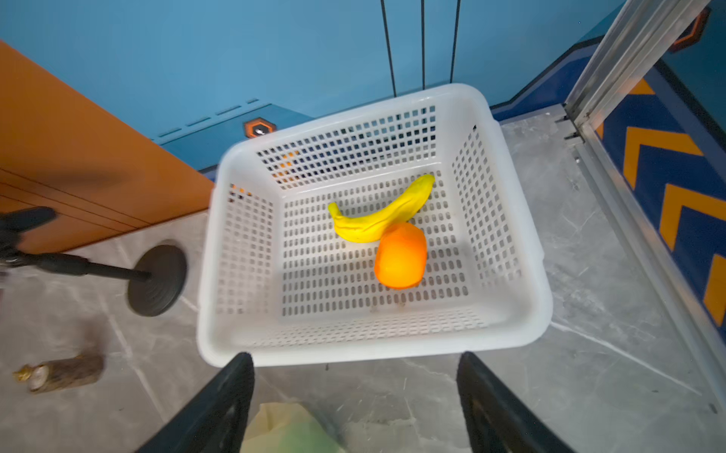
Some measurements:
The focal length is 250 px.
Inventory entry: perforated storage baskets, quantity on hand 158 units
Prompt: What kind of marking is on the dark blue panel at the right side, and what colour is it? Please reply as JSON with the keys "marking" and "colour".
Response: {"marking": "chevrons", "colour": "yellow-orange"}

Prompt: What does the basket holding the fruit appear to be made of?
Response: Plastic, by the look of it.

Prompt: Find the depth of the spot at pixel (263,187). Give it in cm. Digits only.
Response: 39.7

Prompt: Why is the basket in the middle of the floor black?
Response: It isn't black; it's white.

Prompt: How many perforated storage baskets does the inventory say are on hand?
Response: The inventory lists 158 units on hand.

